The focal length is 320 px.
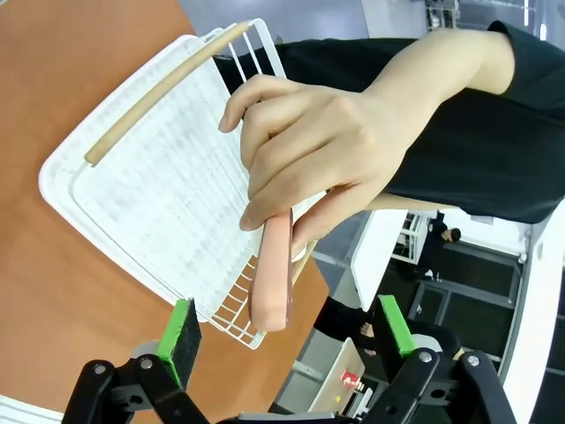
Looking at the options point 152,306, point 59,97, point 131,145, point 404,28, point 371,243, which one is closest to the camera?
point 59,97

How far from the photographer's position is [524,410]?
2.81m

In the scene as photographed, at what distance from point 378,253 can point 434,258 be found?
12.568 ft

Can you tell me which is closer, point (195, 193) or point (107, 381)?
point (107, 381)

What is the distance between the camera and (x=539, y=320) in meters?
3.31

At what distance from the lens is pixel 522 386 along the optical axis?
301.6 cm

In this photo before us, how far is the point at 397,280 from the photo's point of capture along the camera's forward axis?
16.052ft

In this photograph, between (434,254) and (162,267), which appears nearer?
(162,267)

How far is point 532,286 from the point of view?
11.731ft

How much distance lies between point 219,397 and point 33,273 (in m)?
0.56

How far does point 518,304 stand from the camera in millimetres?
3750

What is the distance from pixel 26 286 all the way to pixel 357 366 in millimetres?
2393

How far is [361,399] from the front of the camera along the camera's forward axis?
3.40 meters

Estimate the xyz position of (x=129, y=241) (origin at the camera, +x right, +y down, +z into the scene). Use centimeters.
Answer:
(-21.9, 3.5, 42.3)

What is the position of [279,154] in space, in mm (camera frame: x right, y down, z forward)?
(-2, -39, 195)

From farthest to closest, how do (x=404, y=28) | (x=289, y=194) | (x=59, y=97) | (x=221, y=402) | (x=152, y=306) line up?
1. (x=404, y=28)
2. (x=221, y=402)
3. (x=152, y=306)
4. (x=59, y=97)
5. (x=289, y=194)

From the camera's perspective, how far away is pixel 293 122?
19.9cm

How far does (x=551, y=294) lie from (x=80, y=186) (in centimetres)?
528.0

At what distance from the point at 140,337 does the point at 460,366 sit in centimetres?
50.1

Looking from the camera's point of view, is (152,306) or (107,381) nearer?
(107,381)

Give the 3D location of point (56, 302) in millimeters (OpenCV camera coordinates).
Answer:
(-295, 112, 335)

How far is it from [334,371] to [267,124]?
6.096 ft

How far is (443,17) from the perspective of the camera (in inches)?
150.40
